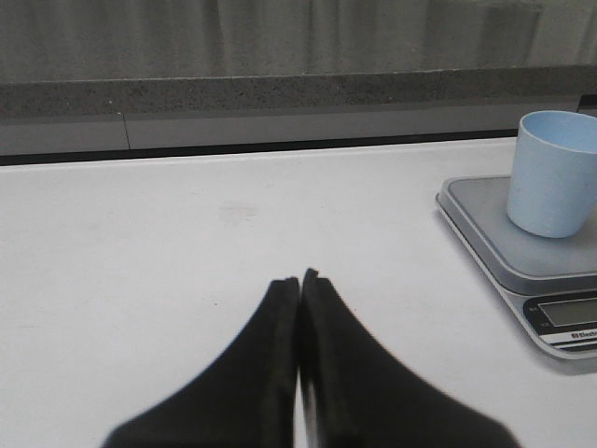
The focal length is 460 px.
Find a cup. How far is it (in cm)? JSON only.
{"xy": [552, 195], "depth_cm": 34.3}
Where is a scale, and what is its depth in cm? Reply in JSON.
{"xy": [544, 277], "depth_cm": 33.3}
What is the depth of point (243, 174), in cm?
52.4
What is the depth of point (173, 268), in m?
0.39
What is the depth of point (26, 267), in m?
0.38
